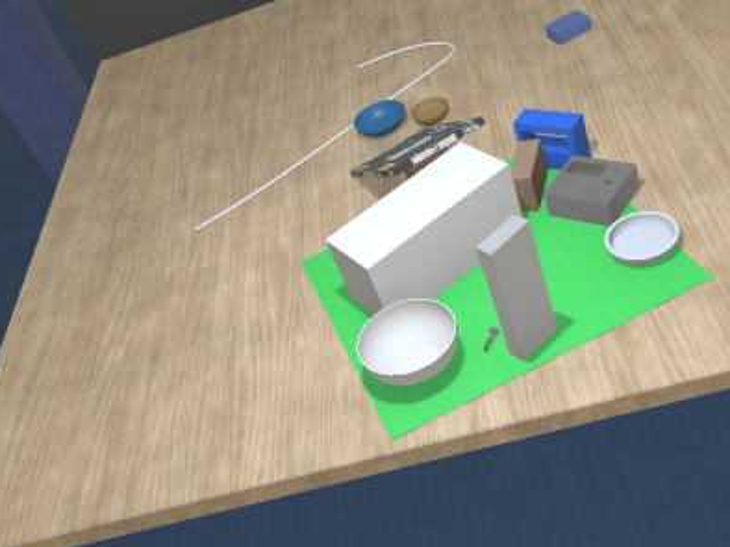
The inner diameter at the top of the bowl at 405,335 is 107 millimetres.
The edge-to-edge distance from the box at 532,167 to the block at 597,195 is 16 millimetres.
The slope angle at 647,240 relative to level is 0 deg.
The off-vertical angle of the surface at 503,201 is 0 deg.
